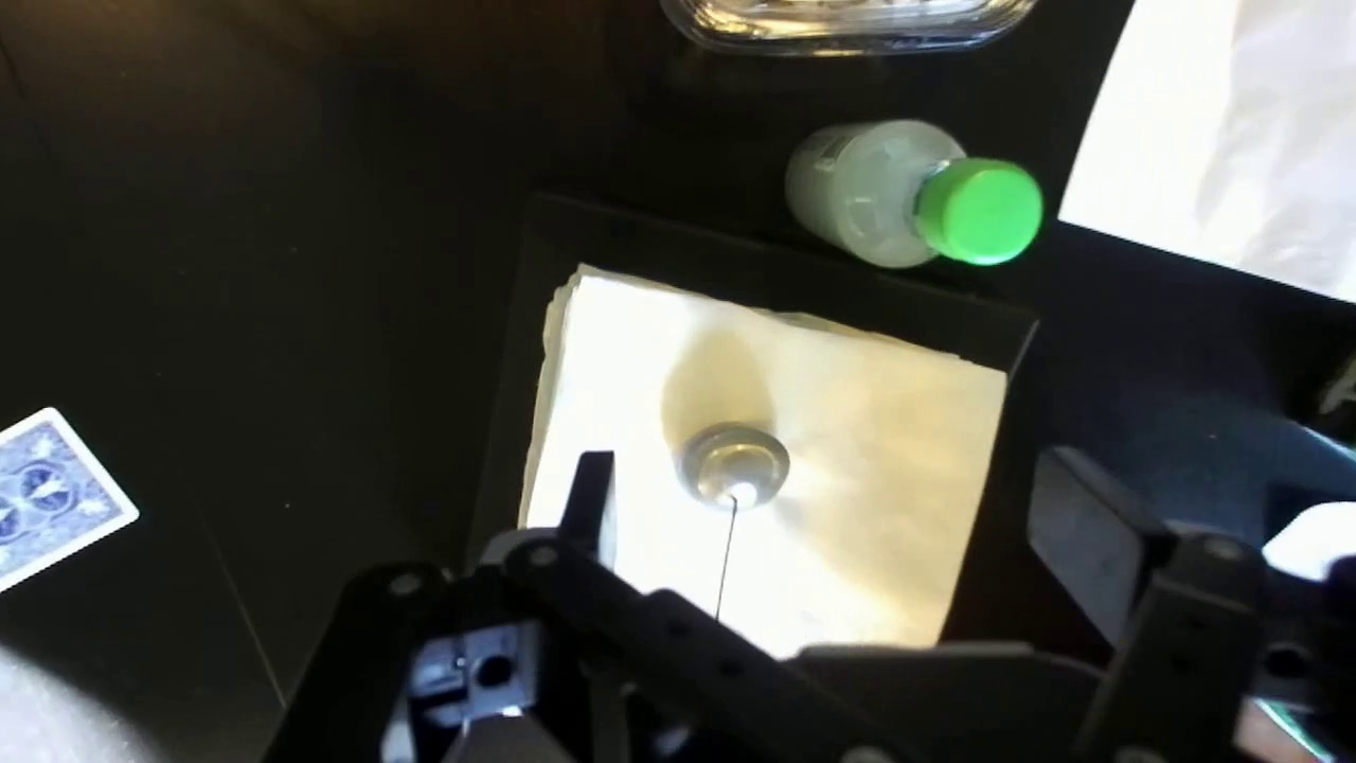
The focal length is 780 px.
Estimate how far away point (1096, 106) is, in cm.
34.4
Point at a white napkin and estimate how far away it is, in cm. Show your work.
Pixel: (671, 361)
Edge pixels: (536, 419), (970, 532)
Span in pixels = sqrt((970 - 536)^2 + (532 - 419)^2) = 448 px
Actual span: about 16.8 cm
Depth = focal length * actual span / span in pixels = 780 * 16.8 / 448 = 29.2 cm
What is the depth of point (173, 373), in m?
0.360
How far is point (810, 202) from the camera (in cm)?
29.9
